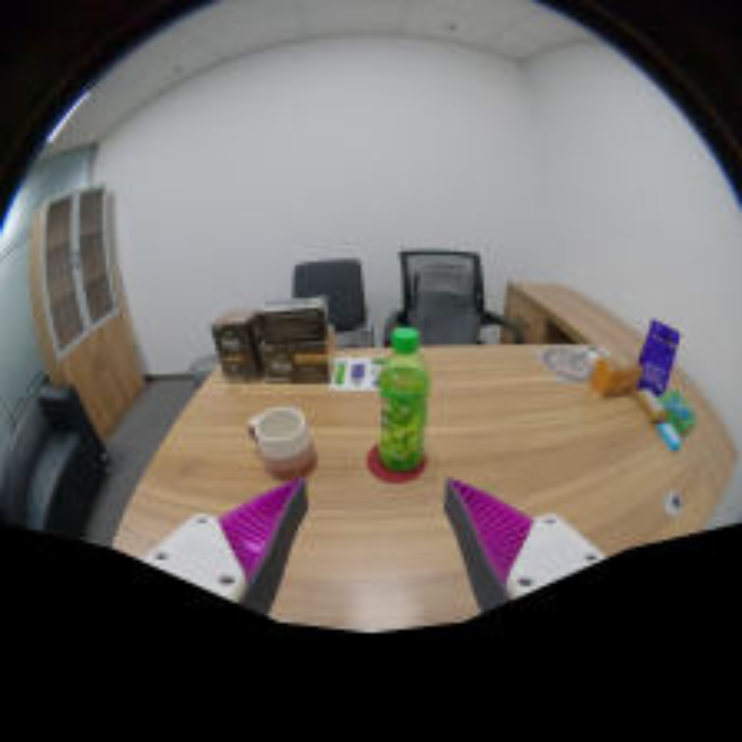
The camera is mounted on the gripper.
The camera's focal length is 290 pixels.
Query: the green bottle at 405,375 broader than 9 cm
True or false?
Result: false
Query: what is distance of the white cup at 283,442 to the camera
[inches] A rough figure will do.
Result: approximately 14 in
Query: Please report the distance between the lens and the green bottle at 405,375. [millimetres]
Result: approximately 330 mm
